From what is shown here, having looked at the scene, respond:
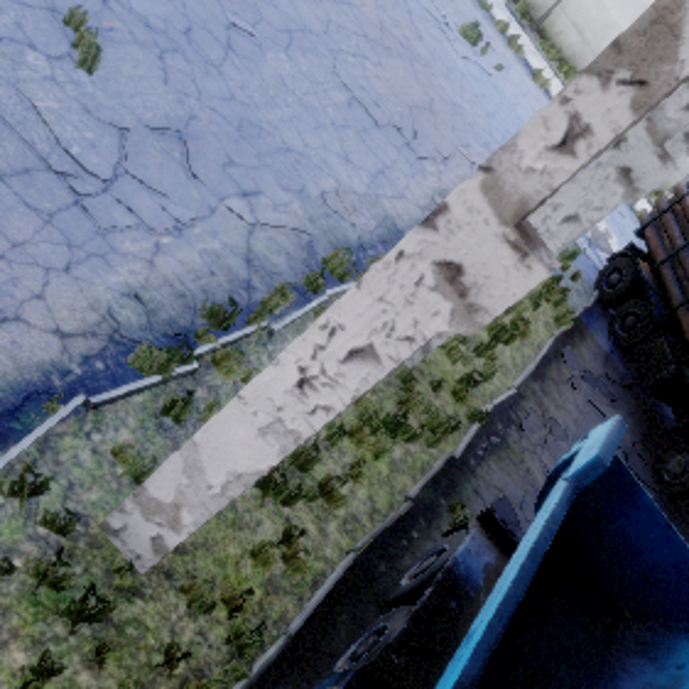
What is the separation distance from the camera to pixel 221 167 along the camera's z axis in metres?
12.2

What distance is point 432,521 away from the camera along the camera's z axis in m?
10.6

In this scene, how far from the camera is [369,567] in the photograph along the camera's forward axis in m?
9.29

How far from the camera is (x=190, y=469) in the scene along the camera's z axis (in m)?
6.69

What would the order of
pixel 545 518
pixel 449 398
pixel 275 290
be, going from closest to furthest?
1. pixel 545 518
2. pixel 275 290
3. pixel 449 398

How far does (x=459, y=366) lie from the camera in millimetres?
13444

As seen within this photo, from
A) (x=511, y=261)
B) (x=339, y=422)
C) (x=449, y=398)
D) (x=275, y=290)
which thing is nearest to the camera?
(x=511, y=261)

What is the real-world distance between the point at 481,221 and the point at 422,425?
648 cm

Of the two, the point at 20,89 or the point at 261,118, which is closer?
the point at 20,89

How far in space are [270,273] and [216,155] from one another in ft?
6.85

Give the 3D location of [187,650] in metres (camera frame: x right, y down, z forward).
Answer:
(-1.34, 2.69, 6.83)

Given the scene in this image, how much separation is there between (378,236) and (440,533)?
5.75 m

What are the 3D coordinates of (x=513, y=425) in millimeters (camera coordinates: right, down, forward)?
(3025, 1455, 13504)

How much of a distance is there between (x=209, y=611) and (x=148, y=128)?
6899 millimetres

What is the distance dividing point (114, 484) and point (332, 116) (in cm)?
979

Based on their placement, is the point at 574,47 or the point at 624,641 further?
the point at 574,47

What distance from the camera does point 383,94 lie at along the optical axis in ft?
59.0

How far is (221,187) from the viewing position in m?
11.9

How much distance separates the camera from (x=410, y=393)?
1146 centimetres

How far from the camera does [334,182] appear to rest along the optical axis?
1423 centimetres

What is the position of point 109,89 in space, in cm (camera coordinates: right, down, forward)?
(-299, -327, 1152)

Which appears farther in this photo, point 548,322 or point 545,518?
point 548,322

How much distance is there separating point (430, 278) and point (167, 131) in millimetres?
7790
